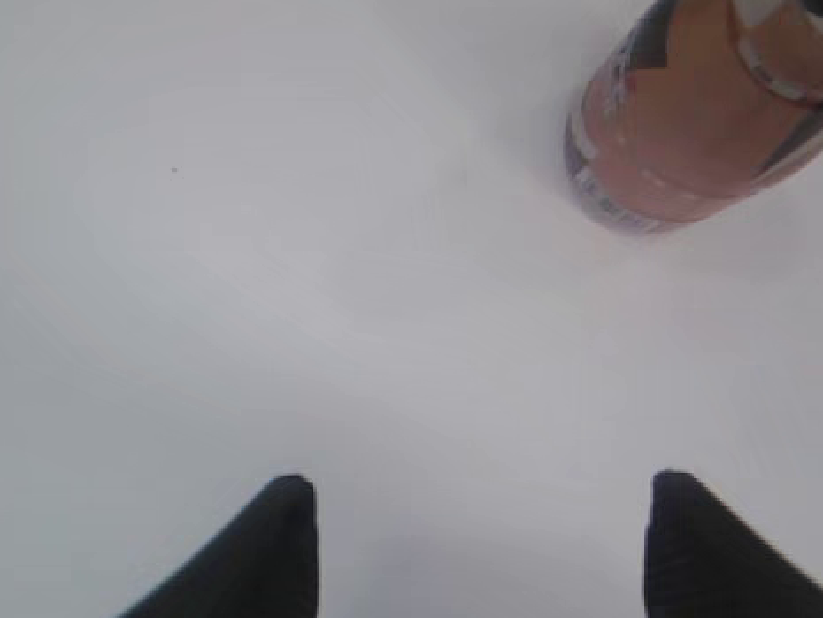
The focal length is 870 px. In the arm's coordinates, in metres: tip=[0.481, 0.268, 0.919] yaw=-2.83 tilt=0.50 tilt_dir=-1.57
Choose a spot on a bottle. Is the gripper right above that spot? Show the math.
Bottle: at (740, 75)
Where the gripper would land: (397, 461)
Gap right in the image ≈ 0.062 m
Gap up in the image ≈ 0.087 m
Image right, in the arm's axes = (cos(yaw), sin(yaw)) = (cos(-2.83), sin(-2.83)) = (-0.952, -0.307)
Image up, in the arm's axes = (-sin(yaw), cos(yaw)) = (0.307, -0.952)
Move = gap right · image right + gap up · image up = 0.062 · (-0.952, -0.307) + 0.087 · (0.307, -0.952) = (-0.032, -0.102) m
New position = tip + move = (0.481, 0.268) + (-0.032, -0.102) = (0.449, 0.166) m
Distance to move = √((-0.032)² + (-0.102)²) = 0.107 m
Lined up (within 0.02 m)? 0.107 ≥ 0.02, so no
